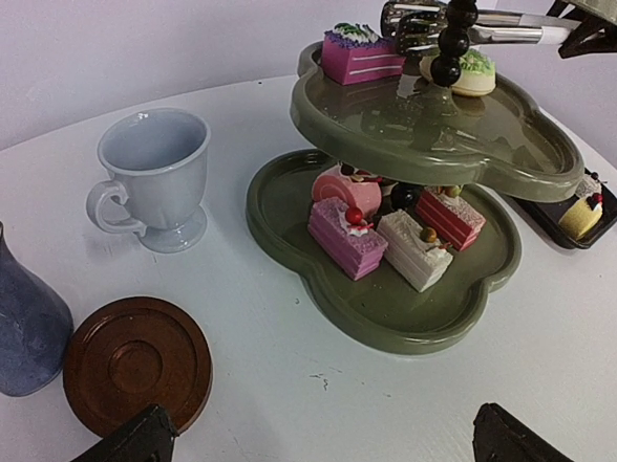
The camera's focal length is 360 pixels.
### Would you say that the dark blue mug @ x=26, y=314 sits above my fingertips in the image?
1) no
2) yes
2)

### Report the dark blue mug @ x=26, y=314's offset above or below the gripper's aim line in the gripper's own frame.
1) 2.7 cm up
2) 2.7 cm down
2)

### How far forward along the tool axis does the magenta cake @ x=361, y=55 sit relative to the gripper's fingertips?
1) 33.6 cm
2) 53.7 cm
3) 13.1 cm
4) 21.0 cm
4)

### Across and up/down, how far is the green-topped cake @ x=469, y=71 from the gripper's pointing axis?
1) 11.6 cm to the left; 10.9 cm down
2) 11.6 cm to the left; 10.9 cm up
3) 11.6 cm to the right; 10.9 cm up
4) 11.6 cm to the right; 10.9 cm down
3)

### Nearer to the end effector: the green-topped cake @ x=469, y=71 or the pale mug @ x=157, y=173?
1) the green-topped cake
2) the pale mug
2)

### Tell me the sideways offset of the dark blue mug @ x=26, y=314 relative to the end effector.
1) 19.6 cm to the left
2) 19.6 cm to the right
1)

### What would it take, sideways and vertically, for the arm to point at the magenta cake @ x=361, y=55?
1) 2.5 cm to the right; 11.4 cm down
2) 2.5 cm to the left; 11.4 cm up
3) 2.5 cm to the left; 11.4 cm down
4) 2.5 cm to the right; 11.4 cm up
4)

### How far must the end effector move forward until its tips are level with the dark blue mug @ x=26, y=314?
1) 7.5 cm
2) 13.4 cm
1)

